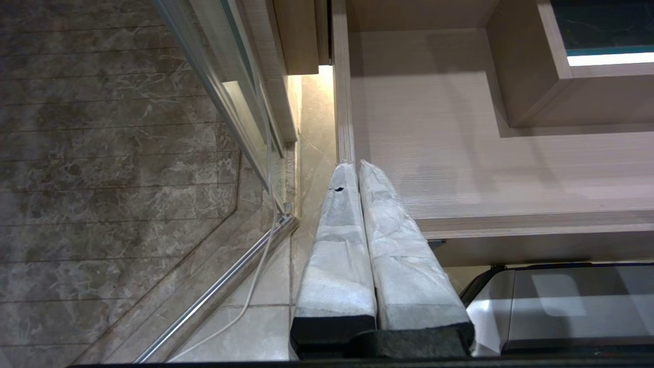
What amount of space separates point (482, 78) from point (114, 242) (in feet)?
1.576

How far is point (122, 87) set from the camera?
0.515 metres

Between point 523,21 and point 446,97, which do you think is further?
point 446,97

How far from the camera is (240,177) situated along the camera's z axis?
0.467 meters

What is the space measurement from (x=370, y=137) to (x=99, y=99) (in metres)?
0.442

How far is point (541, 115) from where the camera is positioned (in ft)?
0.974

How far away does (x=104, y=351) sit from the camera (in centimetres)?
39.1

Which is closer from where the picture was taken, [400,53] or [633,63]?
[633,63]

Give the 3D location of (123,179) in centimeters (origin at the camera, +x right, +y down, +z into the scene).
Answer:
(-28.1, -1.2, 46.2)

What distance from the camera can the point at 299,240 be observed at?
0.446 m

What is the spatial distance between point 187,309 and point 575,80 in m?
0.451

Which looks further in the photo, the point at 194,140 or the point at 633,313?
the point at 194,140

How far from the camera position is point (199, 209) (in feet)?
1.469

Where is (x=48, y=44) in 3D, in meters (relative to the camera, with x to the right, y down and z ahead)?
(-0.456, -0.239, 0.546)

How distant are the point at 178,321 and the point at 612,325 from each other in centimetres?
43.4

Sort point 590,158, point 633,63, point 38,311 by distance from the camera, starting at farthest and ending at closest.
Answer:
point 38,311, point 590,158, point 633,63

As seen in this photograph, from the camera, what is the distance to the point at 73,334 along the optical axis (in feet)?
1.307

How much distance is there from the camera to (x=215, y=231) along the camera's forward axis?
43.7 cm

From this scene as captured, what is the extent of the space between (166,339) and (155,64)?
1.346 feet

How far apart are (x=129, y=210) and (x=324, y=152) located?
0.278 meters

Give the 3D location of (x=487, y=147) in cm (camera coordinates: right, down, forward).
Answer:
(15.5, -3.9, 31.4)

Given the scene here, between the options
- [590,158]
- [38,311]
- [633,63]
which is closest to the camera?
[633,63]

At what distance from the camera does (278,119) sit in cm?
40.7
